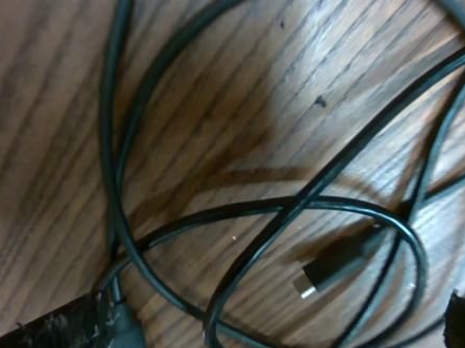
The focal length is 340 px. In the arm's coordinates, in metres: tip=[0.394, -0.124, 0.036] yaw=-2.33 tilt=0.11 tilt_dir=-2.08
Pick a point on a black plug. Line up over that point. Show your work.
Black plug: pixel (348, 252)
Where the gripper would land: (270, 225)
Error right in the picture ≈ 0.031 m
Error up in the picture ≈ -0.009 m
Picture right, in the arm's axes = (cos(yaw), sin(yaw)) = (cos(-2.33), sin(-2.33)) = (-0.688, -0.725)
Picture up, in the arm's axes = (-sin(yaw), cos(yaw)) = (0.725, -0.688)
Move = error right * picture right + error up * picture up = 0.031 * (-0.688, -0.725) + (-0.009) * (0.725, -0.688) = (-0.028, -0.016) m
Target = tip + move = (0.394, -0.124) + (-0.028, -0.016) = (0.366, -0.140) m
Length of the move = sqrt((-0.028)^2 + (-0.016)^2) = 0.032 m
Lined up before moving (within 0.02 m)? 0.032 >= 0.02, so no
